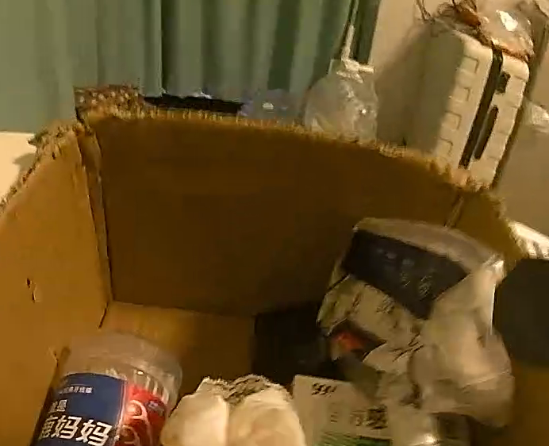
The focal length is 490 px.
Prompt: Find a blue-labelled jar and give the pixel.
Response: [98, 413]

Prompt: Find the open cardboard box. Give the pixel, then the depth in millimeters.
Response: [19, 309], 174 mm

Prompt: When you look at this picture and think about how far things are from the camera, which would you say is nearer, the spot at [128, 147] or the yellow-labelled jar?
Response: no yellow-labelled jar in this image

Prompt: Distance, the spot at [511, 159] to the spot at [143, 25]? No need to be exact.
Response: approx. 1458 mm

